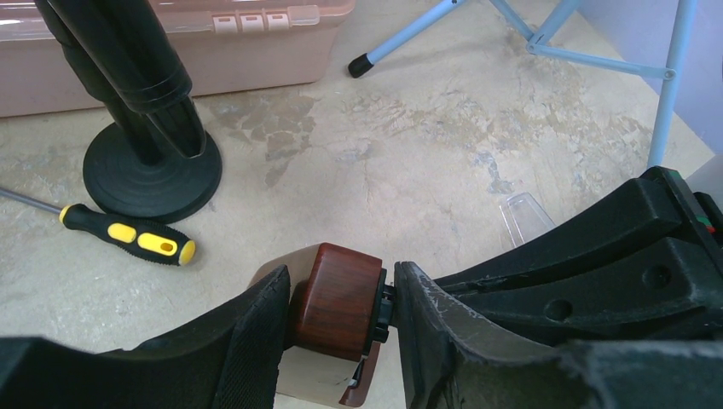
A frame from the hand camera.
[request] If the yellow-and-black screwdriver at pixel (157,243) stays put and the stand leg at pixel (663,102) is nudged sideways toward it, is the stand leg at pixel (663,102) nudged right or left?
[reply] left
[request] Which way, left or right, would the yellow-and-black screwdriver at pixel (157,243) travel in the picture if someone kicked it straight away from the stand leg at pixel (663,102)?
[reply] left
